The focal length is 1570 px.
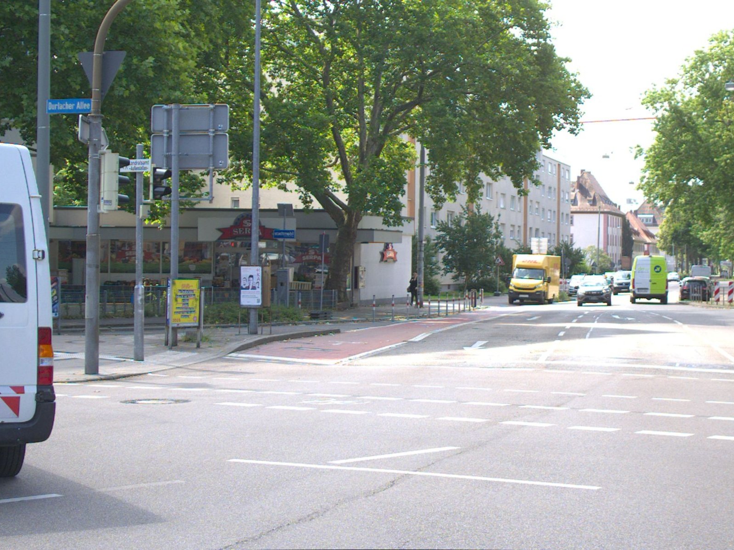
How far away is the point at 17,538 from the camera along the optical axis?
29.1ft

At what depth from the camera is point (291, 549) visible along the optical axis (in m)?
8.38

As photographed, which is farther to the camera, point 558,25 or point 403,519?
point 558,25

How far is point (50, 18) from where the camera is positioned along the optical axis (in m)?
36.2

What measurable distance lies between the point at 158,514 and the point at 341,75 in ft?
181

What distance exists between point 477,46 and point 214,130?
29593 millimetres

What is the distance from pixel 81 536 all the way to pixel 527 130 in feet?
169

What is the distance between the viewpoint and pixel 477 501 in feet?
33.0

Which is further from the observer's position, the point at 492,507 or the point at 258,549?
the point at 492,507

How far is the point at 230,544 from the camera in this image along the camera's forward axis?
8521 millimetres

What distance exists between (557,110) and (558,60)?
2.02m

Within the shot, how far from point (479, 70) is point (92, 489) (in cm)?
4872

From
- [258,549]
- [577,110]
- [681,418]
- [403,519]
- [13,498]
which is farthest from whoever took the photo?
[577,110]

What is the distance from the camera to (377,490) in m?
10.5

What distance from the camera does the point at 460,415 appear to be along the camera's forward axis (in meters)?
16.0

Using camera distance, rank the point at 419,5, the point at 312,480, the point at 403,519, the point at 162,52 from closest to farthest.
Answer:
the point at 403,519 → the point at 312,480 → the point at 162,52 → the point at 419,5

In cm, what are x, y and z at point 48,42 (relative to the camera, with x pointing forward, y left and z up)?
(3636, 736, 535)

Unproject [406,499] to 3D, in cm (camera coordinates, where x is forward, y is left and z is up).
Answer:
(1012, -25, -144)

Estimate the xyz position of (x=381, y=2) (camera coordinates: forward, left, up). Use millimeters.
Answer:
(63026, -574, 10896)

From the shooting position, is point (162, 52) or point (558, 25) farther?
point (558, 25)

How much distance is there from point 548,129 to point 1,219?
49580mm

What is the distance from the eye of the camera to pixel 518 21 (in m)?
59.5

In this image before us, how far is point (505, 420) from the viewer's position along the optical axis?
1551 centimetres
